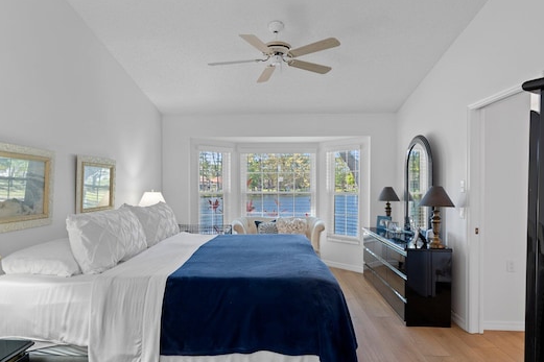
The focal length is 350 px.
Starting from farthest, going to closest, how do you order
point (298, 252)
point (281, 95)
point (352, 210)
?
point (352, 210)
point (281, 95)
point (298, 252)

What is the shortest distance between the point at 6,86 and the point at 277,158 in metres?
4.35

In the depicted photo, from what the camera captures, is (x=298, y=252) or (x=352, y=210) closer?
(x=298, y=252)

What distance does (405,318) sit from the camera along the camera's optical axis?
11.1ft

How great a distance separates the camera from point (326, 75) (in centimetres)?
439

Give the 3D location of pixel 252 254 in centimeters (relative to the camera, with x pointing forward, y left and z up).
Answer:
(283, 17, -60)

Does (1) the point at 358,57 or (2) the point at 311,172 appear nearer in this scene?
(1) the point at 358,57

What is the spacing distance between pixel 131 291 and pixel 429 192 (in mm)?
2830

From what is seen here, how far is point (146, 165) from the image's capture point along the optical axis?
16.0ft

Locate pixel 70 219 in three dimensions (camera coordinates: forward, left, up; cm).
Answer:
(238, 141, -27)

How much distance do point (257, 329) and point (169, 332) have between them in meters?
0.51

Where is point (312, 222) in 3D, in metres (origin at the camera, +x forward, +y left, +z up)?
(5.63, -0.66, -0.69)

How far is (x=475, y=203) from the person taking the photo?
3271mm

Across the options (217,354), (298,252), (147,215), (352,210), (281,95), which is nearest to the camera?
(217,354)

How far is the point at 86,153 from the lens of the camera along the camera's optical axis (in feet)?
11.0

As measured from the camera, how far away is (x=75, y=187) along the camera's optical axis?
319 centimetres

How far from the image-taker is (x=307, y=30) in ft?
11.3

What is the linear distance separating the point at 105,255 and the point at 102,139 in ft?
5.81

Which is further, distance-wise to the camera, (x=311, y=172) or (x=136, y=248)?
(x=311, y=172)

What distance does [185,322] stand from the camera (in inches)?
77.8

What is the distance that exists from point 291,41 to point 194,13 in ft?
3.27

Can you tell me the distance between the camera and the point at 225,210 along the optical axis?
610 centimetres

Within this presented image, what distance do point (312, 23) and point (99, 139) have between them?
2.45 metres
